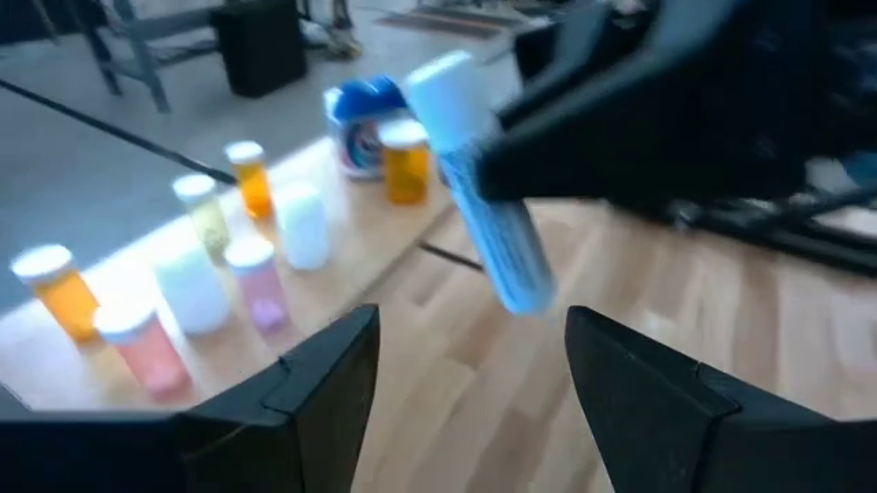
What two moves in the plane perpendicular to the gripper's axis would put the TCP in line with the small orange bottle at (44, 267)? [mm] 238 millimeters left and 40 millimeters down
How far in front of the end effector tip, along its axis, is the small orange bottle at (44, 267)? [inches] 5.3 inches
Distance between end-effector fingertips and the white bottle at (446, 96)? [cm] 5.9 centimeters
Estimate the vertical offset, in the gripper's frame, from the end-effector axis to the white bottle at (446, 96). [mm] 54 millimeters up
